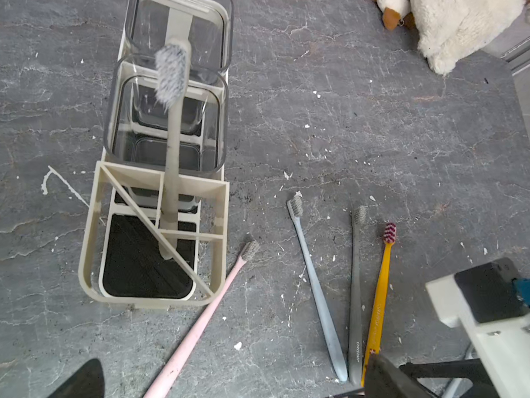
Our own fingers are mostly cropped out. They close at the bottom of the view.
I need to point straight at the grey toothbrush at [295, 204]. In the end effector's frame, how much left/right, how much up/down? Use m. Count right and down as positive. 0.066, 0.051
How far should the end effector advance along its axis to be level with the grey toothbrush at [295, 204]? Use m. 0.230
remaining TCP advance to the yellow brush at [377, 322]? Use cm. 17.7
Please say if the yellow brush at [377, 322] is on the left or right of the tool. right
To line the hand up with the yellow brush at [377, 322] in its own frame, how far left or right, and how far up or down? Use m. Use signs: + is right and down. 0.158, 0.162
